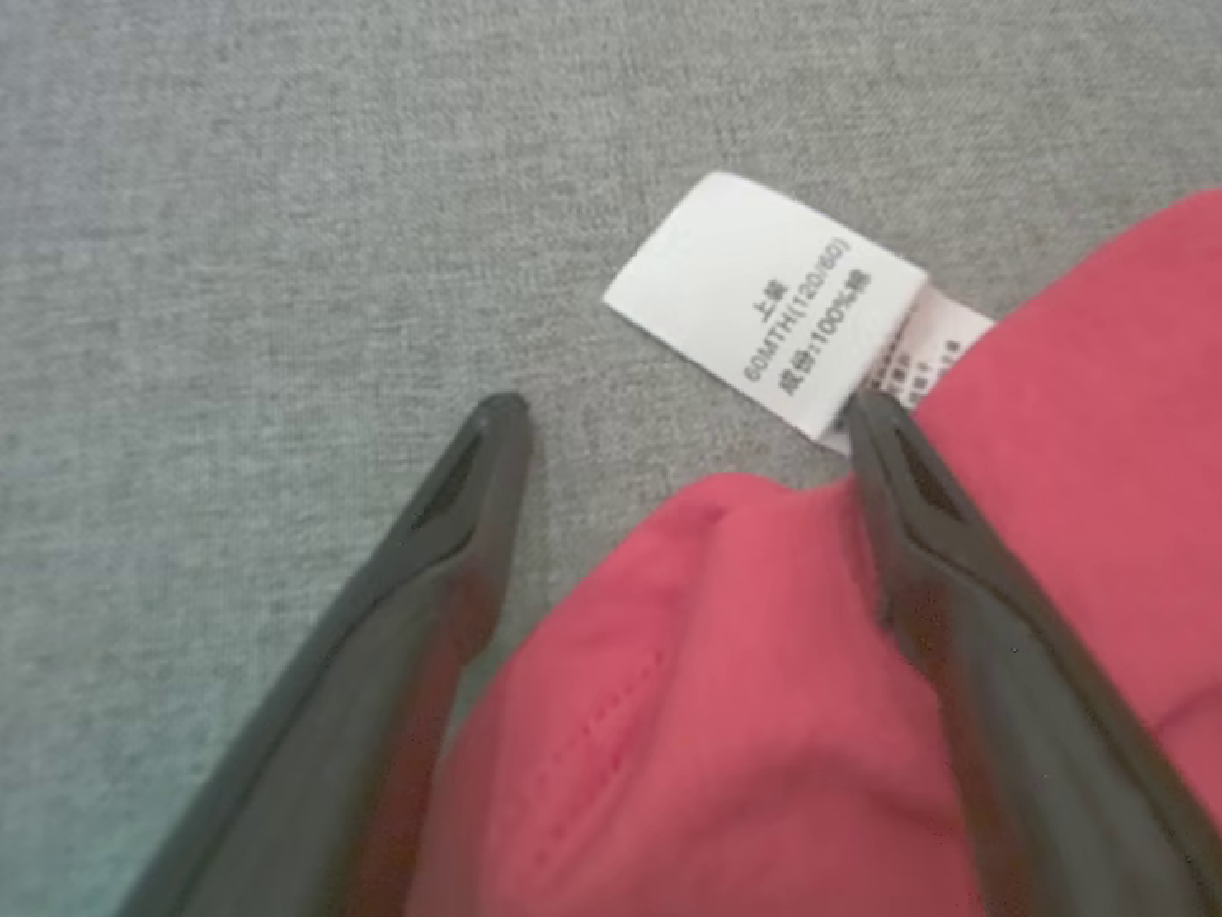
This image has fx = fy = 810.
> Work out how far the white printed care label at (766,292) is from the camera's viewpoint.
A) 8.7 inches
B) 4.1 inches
B)
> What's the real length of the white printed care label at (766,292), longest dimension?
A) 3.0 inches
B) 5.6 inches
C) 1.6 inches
C)
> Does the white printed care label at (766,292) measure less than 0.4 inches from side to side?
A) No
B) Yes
A)
